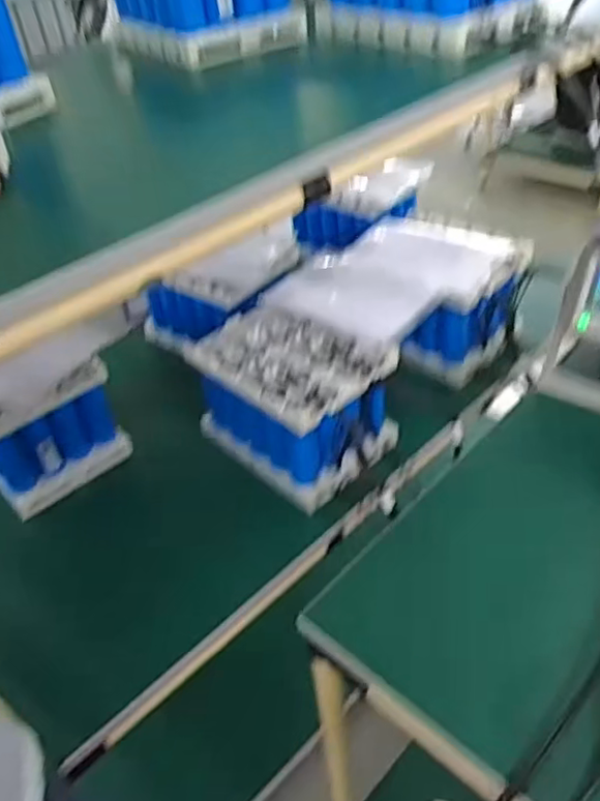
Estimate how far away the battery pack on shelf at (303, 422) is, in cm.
93.3
